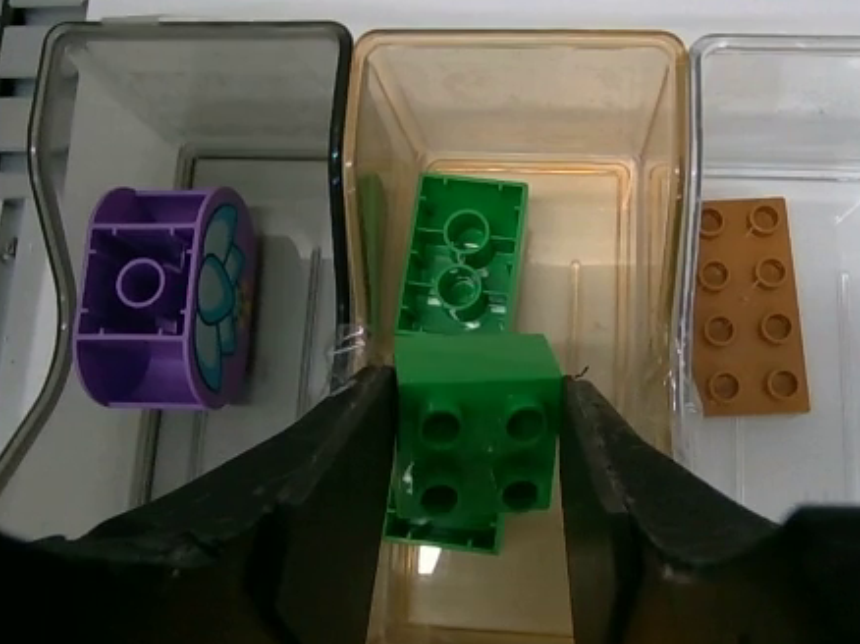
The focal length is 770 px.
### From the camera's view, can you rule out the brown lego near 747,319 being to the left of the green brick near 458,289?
yes

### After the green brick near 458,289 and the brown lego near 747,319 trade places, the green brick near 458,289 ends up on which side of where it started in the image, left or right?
right

